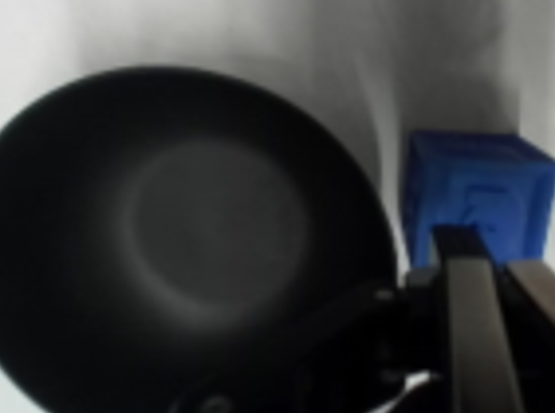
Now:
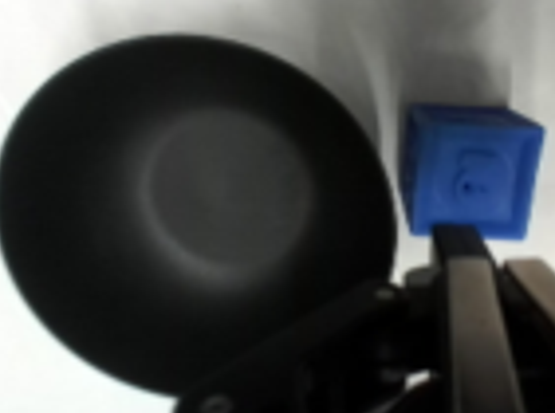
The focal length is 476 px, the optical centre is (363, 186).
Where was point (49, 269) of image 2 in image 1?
[19, 312]
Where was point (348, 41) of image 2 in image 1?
[347, 66]
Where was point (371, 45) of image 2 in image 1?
[372, 71]
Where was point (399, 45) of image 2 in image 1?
[402, 71]
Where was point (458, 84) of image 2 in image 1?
[465, 112]
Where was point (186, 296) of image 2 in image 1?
[171, 338]
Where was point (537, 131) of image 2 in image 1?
[551, 167]
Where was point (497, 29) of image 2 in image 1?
[507, 55]
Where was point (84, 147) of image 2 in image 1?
[61, 179]
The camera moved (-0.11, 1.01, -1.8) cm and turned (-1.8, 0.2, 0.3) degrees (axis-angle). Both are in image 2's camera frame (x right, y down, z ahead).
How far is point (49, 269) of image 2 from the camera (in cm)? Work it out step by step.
Match in image 1: (19, 312)
Lens distortion: small
Without the rotation = (19, 312) rotated by (1.8, -0.2, -0.3) degrees = (20, 298)
Shift in x = 20 − 49 = -29 px
Pixels from centre = 20 − 363 = -343 px
Depth = (focal length × move right − pixels from centre × move ahead) / shift = (476 × (-0.11) − (-343) × (-1.8)) / (-29) = (-52.36 − 617.4) / (-29) = -669.76 / (-29) = 23.1 cm
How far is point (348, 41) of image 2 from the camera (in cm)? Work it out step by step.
Match in image 1: (347, 66)
Lens distortion: small
Without the rotation = (347, 66) rotated by (1.8, -0.2, -0.3) degrees = (345, 50)
Shift in y = 50 − 41 = 9 px, too small to triangulate
Depth by eye ≈ 24.7 cm
